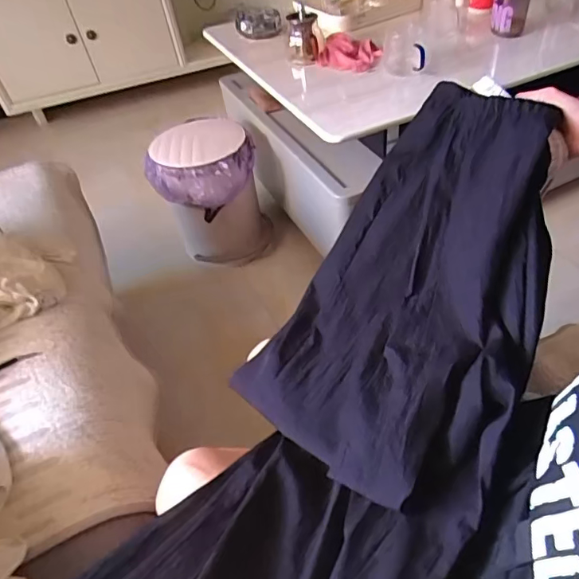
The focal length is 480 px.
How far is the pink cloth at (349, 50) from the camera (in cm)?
119.0
